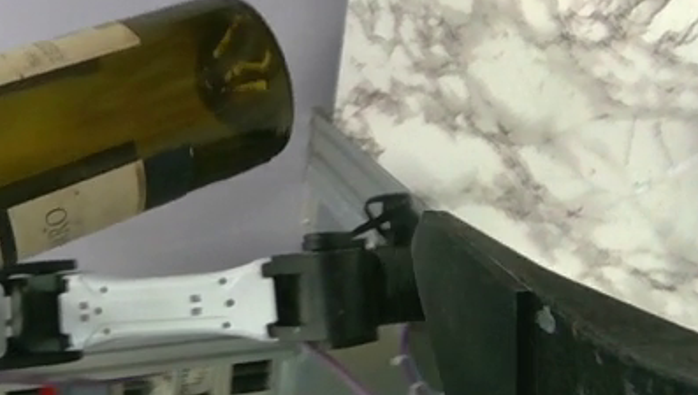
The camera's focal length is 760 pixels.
Prompt: Can you tell how far pixel (612, 116) is from the camera? Measure in cm.
Response: About 49 centimeters

Prompt: Based on this photo, what's the distance between pixel (152, 127) and pixel (479, 123)? Measure in cm.
Response: About 39 centimeters

Prompt: Of pixel (391, 64) and pixel (341, 344), which has the smaller depth?
Response: Pixel (341, 344)

Prompt: how far away is pixel (626, 387) from the camera in this shot
Measure in cm.
Response: About 8 centimeters

Prompt: Pixel (479, 123) — depth? Measure in cm.
Response: About 61 centimeters

Prompt: Let me check the distance from pixel (391, 64) to pixel (612, 116). Measure in cm.
Response: About 27 centimeters

Prompt: Give me the depth of pixel (461, 20). Measure in cm.
Response: About 62 centimeters

Prompt: quick q: pixel (152, 127) under 10 centimeters from the cam?
Response: No

